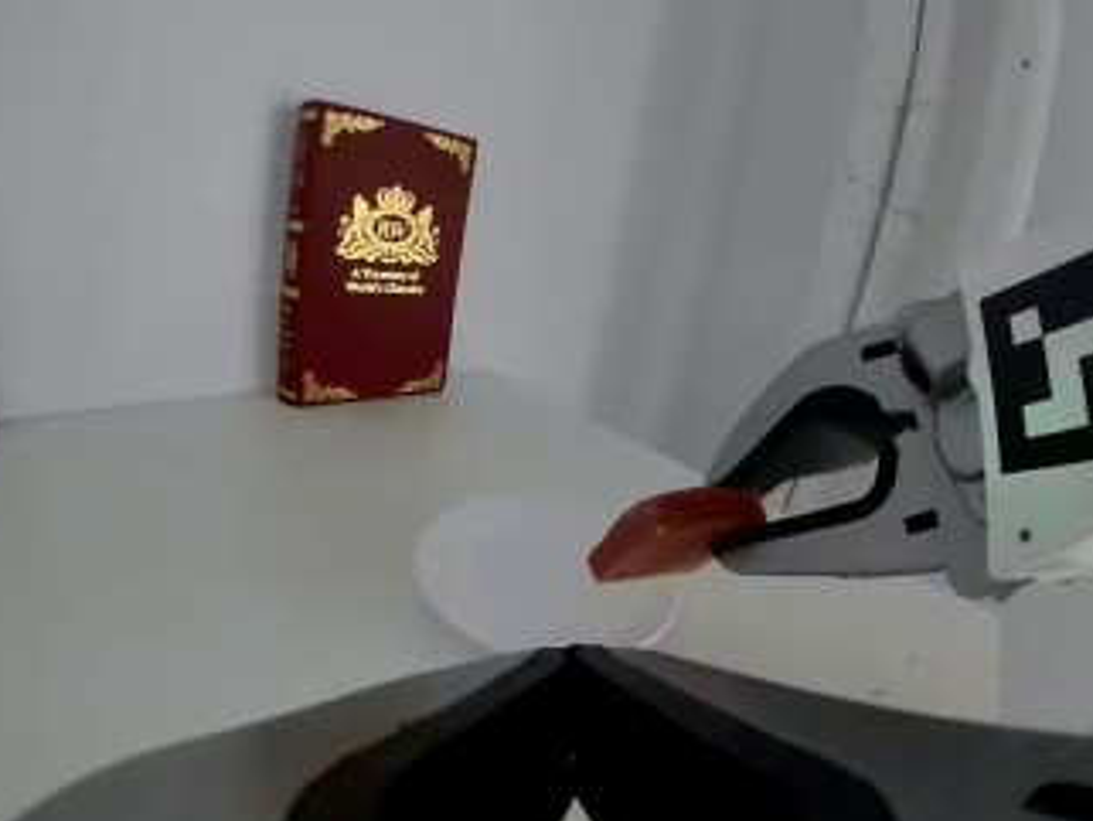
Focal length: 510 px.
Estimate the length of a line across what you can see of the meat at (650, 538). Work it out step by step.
Real size ≈ 7.6 cm
Endpoints: (589, 554), (764, 510)
Size in the image = √((764 − 589)² + (554 − 510)²) = 180 px
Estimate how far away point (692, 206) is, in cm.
88.7
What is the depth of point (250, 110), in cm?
37.7
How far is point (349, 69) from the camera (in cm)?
42.3
